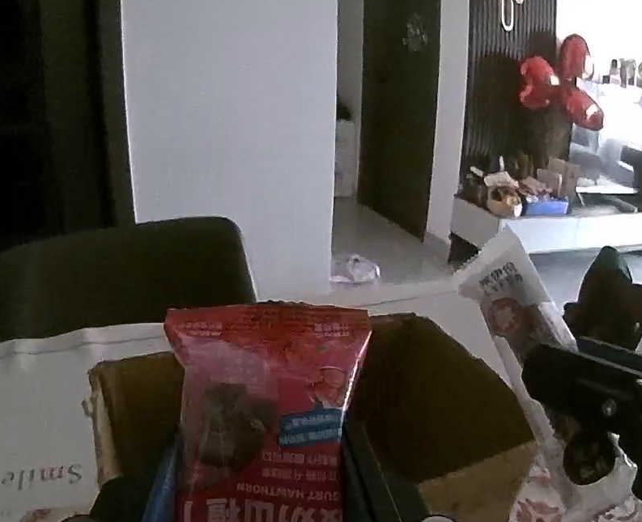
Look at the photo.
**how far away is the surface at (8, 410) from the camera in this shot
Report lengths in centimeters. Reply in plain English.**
The camera is separated from the surface at (8, 410) by 43.3 cm.

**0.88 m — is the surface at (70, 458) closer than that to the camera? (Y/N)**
Y

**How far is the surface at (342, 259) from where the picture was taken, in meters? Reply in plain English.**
From where the picture was taken, the surface at (342, 259) is about 2.082 m away.

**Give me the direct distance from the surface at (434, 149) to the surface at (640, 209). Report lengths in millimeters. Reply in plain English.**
From the surface at (434, 149) to the surface at (640, 209) it is 1552 mm.

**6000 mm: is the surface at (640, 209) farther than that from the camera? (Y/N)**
N

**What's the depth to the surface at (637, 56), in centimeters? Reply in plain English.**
Along the camera's viewing axis, the surface at (637, 56) is 280.1 cm out.

